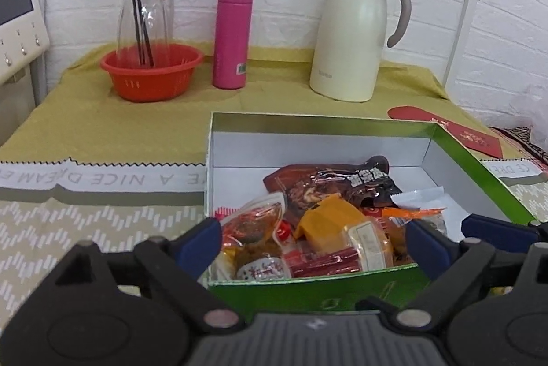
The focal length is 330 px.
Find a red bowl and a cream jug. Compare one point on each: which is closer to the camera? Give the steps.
Red bowl: pixel (150, 74), depth ~ 42.9 cm
Cream jug: pixel (353, 35), depth ~ 57.2 cm
Comparison: 42.9 < 57.2
Answer: red bowl
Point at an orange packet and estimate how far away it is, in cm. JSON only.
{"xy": [330, 220], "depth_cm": 26.4}
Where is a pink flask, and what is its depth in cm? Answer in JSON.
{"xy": [233, 35], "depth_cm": 53.9}
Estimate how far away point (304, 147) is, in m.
0.370
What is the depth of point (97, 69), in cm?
53.4
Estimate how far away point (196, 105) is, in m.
0.492
